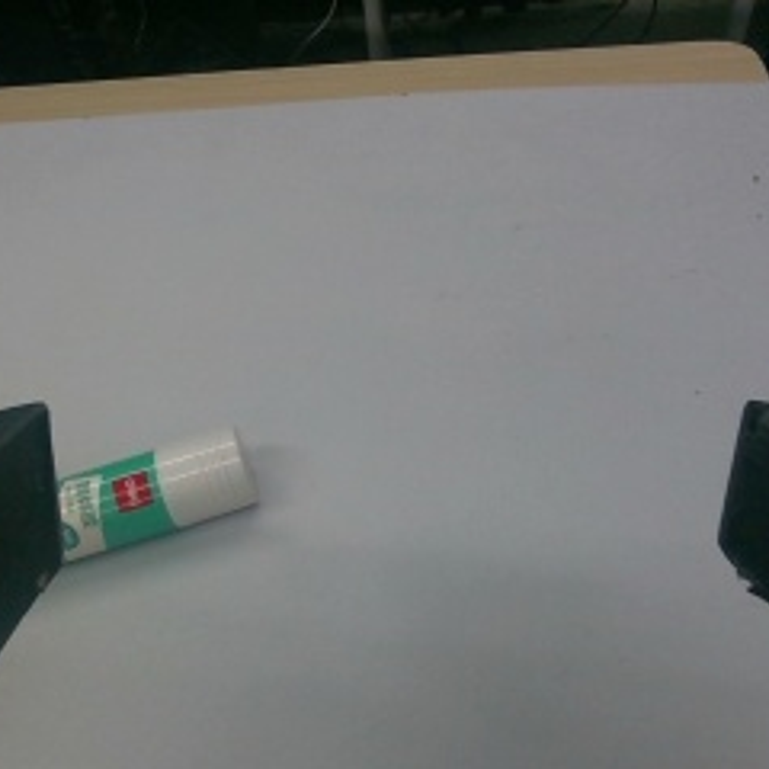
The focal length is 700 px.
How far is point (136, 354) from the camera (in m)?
0.28
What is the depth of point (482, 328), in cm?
25.4
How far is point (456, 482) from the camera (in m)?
0.21
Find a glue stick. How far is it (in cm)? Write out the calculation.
Position in the image: (181, 485)
Endpoints: (139, 457), (163, 533)
Size in pixels = sqrt((163 - 139)^2 + (533 - 457)^2) = 80 px
True size: about 2.4 cm
Depth = focal length * true size / size in pixels = 700 * 2.4 / 80 = 21.0 cm
